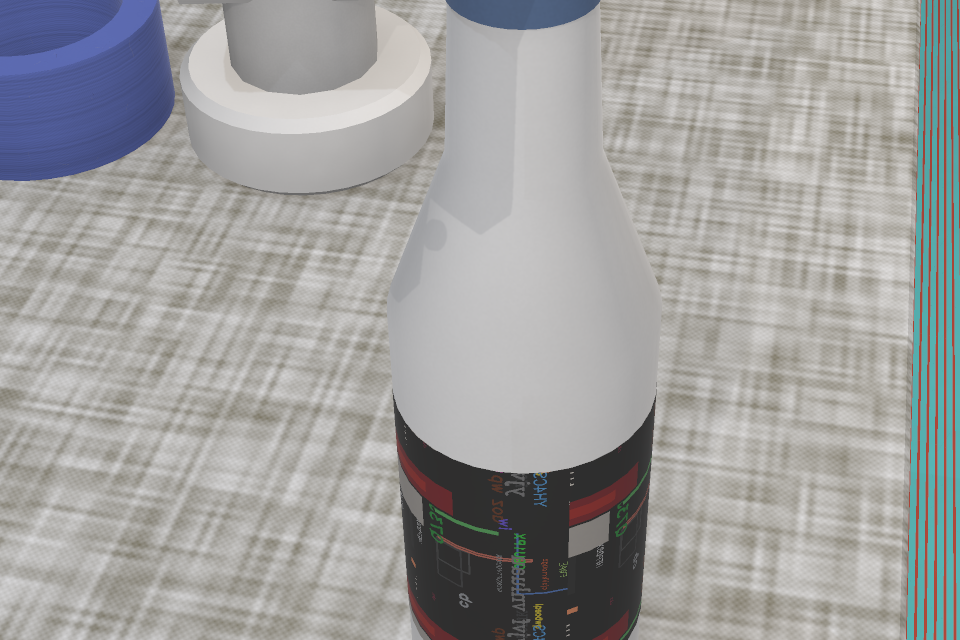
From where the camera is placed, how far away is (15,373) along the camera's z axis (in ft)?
1.758

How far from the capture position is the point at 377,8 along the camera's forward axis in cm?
64.7

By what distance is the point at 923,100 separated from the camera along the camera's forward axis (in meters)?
2.120

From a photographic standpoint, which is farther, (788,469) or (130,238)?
(130,238)

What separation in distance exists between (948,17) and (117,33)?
74.33 inches

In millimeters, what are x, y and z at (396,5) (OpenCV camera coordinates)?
(-38, -143, 718)

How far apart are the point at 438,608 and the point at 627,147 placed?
0.293 meters

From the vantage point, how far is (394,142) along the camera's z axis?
607 mm

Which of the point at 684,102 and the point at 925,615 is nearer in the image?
the point at 684,102

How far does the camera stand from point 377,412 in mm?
518

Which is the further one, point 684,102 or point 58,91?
point 684,102

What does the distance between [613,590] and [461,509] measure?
1.93 inches

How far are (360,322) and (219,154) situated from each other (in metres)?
0.102

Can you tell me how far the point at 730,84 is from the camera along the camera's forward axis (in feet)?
2.175

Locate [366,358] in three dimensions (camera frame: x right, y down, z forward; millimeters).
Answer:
(-39, 13, 538)

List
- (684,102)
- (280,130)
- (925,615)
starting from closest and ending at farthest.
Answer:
(280,130) < (684,102) < (925,615)

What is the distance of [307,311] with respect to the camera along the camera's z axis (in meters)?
0.557

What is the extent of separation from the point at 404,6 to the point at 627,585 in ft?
1.316

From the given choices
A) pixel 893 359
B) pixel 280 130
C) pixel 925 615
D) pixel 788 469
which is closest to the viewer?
pixel 788 469

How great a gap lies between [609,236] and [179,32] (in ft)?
1.416

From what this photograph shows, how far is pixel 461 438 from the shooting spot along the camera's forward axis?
33.5cm

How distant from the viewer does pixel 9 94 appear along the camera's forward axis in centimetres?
59.5

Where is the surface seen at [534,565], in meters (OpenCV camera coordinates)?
(0.012, 0.055, 0.357)
